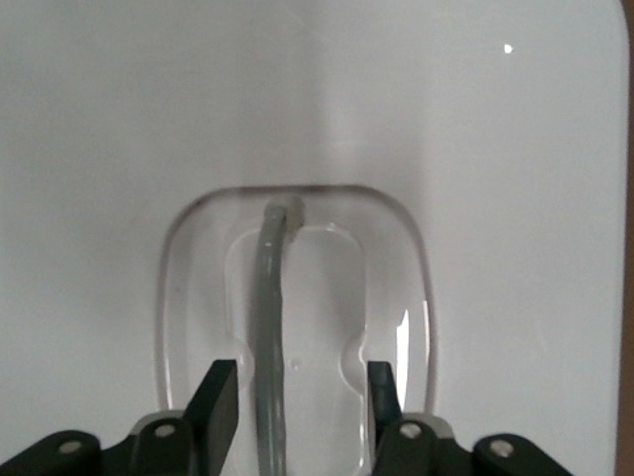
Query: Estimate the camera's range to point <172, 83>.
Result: Estimated at 16.7 cm.
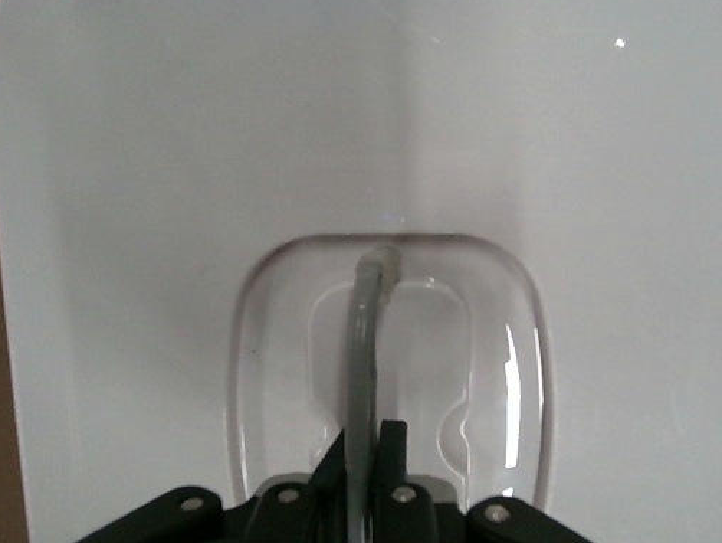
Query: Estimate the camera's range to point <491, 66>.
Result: Estimated at 15.6 cm.
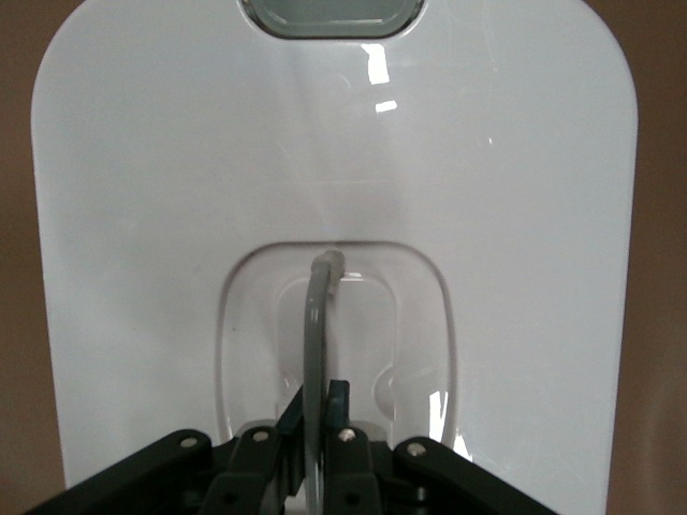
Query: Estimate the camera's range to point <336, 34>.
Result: Estimated at 14.6 cm.
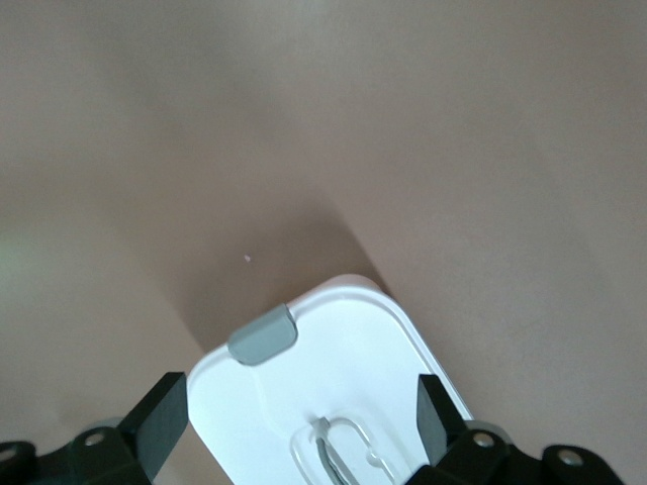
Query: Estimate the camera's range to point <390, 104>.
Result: Estimated at 44.7 cm.
